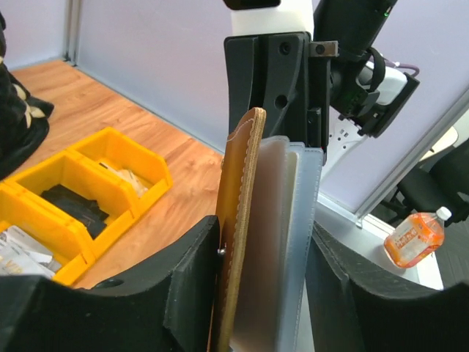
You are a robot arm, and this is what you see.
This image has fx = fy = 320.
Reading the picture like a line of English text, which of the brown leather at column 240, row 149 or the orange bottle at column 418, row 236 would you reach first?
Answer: The brown leather
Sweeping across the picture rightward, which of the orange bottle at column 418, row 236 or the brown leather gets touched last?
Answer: The orange bottle
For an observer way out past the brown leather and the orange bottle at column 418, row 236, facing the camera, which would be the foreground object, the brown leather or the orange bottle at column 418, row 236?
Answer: The orange bottle
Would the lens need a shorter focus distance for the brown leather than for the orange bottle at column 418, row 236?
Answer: Yes
